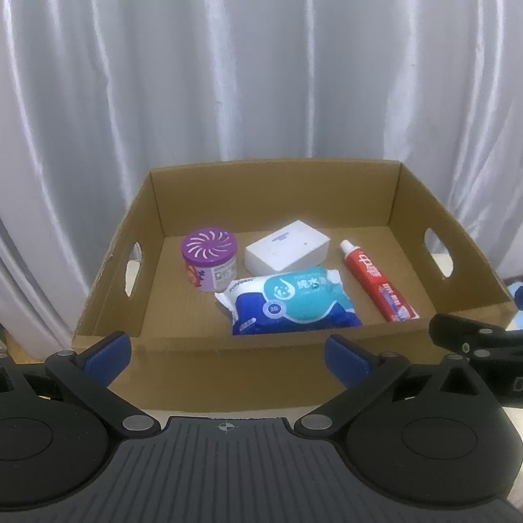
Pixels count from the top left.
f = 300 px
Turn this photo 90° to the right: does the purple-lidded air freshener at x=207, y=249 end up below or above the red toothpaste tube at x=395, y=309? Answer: above
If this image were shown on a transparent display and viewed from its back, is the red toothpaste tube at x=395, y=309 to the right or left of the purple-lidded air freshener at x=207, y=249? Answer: left
